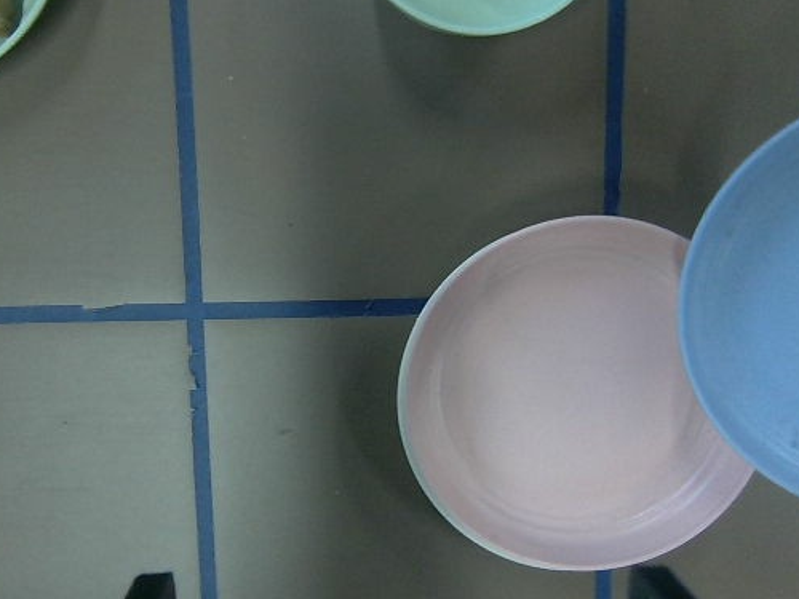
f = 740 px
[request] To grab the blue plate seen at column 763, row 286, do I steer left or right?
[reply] right
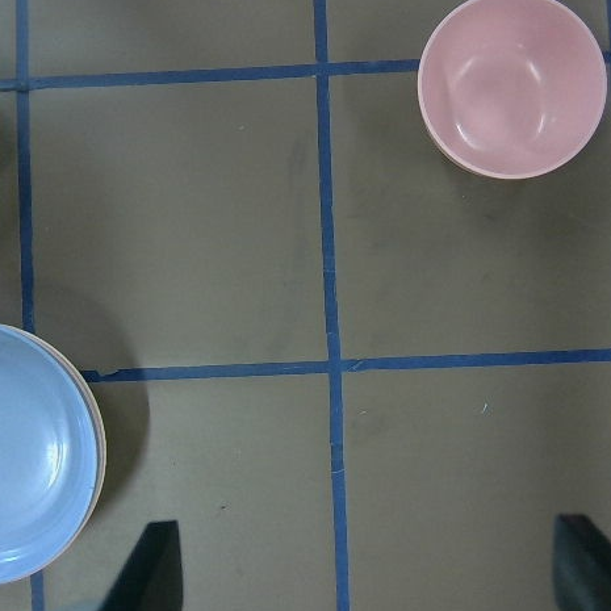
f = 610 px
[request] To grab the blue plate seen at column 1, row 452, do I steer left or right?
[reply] left
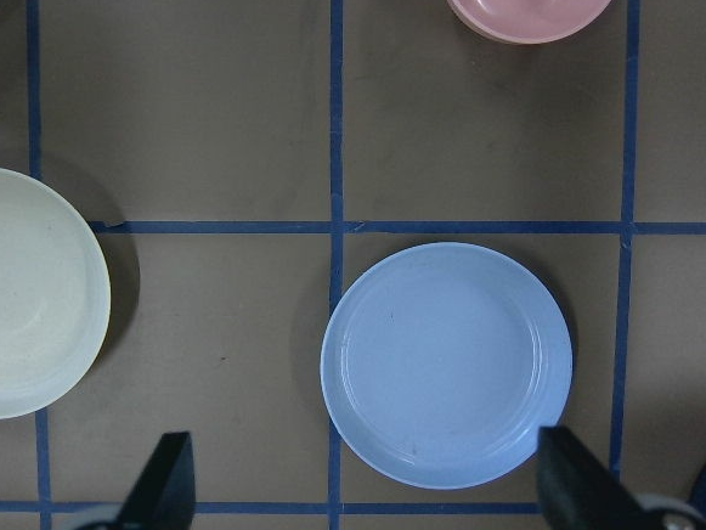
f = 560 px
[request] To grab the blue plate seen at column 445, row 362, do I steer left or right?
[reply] right
